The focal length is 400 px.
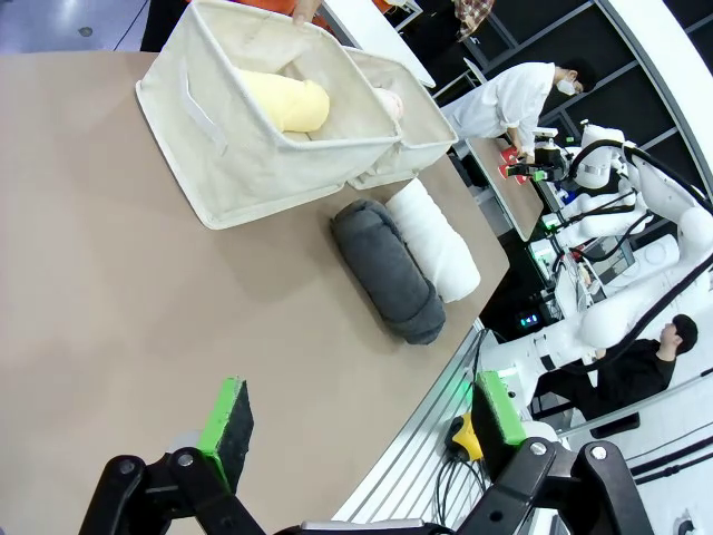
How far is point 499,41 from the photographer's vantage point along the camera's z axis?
3.59 meters

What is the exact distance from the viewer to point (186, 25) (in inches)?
13.24

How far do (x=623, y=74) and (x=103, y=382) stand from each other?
439.1 centimetres

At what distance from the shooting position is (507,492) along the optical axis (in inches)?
3.11

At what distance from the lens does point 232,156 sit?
1.173 feet

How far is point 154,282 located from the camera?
1.089 ft

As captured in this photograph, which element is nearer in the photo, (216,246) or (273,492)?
(273,492)

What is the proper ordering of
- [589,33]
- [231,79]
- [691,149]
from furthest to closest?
[589,33] > [691,149] > [231,79]

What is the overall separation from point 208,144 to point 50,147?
0.16 meters

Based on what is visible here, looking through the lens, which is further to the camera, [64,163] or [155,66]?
[155,66]

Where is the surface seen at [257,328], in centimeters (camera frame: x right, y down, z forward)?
(-9.8, 5.5, 39.6)

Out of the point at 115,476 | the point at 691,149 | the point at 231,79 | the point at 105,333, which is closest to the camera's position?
the point at 115,476

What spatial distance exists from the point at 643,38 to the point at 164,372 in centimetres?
433.3

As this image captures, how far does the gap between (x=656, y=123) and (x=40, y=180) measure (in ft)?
14.35

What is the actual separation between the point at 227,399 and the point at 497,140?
104.52 inches

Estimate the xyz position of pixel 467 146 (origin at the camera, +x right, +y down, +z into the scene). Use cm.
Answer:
(56.3, -64.2, 191.8)

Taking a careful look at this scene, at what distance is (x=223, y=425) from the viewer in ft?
0.36

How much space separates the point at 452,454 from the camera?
76.1 centimetres

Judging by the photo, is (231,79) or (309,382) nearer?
(231,79)

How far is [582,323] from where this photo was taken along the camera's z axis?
857 millimetres

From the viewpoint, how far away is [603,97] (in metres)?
3.18

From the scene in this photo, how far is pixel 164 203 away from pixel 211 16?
0.22 meters

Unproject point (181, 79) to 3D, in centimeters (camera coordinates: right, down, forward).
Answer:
(-18.0, -20.0, 35.6)
